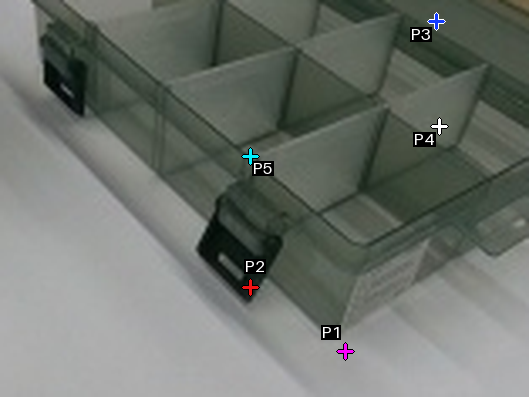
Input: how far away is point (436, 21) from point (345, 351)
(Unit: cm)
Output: The distance is about 24.4 cm.
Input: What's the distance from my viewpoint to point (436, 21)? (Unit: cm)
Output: Depth: 41.4 cm.
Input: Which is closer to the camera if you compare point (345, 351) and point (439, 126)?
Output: Point (345, 351) is nearer the lens.
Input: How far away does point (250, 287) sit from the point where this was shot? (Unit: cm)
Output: It's about 23.1 cm away.
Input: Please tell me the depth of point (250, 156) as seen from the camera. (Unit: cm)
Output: 22.9 cm from the camera.
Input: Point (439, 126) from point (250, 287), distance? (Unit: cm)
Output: Close to 11.9 cm.
